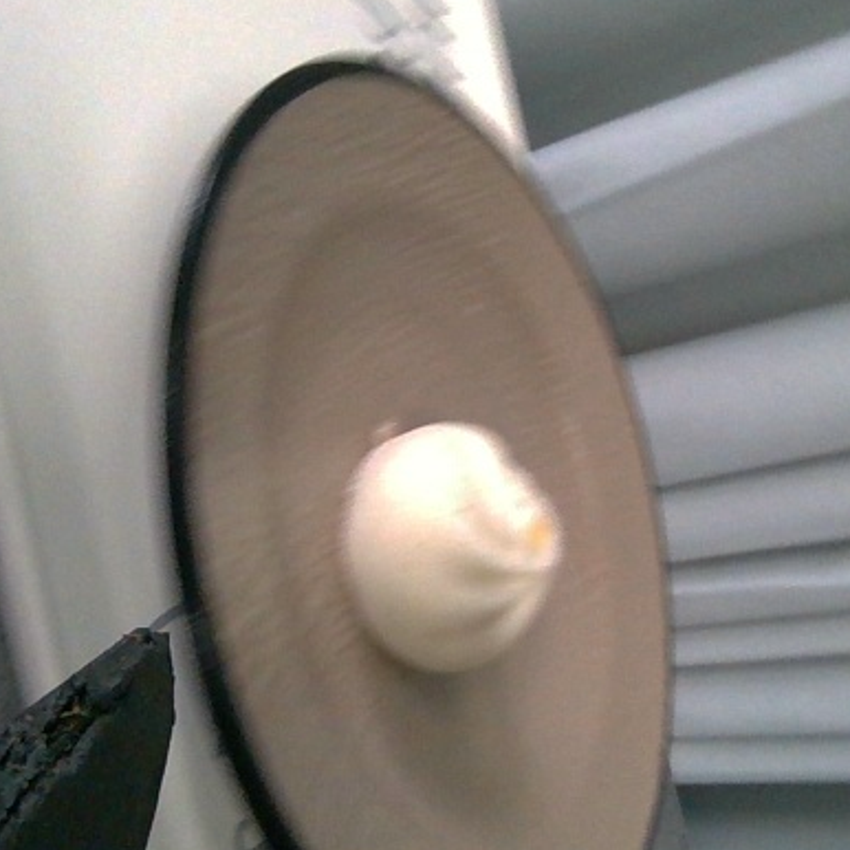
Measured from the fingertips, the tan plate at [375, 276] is 0.14 metres away.
